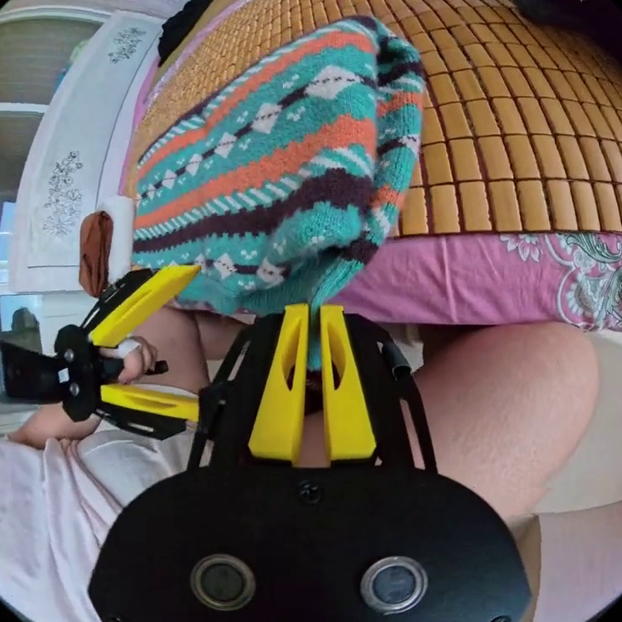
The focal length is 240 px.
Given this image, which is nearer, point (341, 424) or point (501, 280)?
point (341, 424)

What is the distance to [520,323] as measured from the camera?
17.2 centimetres

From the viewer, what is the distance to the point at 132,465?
212 mm

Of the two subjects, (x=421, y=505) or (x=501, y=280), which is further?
(x=501, y=280)

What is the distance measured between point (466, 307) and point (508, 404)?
0.098m

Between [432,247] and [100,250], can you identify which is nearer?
[432,247]

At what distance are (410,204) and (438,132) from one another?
0.078m

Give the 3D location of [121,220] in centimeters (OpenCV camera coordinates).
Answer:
(-65.2, -30.8, 63.3)

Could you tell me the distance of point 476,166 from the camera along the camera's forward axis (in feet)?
0.498

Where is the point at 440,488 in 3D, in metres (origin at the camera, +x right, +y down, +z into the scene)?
(0.031, 0.043, 0.043)

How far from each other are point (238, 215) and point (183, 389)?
0.355 meters

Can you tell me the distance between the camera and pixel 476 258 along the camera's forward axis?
170 mm

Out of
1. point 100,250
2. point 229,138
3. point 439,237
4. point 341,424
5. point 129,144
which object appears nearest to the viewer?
point 341,424

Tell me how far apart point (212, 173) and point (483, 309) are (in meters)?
0.351

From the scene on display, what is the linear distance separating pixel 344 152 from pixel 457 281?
143 mm

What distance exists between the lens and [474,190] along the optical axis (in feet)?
0.513

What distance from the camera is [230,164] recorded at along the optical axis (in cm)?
24.4

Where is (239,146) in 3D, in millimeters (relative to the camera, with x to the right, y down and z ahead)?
(-84, -191, 231)

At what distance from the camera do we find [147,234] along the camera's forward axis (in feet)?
1.298

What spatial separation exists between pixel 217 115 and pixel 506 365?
0.427m

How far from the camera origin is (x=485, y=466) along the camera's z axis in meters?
0.113

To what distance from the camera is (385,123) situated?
15.3cm

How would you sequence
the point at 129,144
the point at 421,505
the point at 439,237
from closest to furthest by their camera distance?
the point at 421,505, the point at 439,237, the point at 129,144
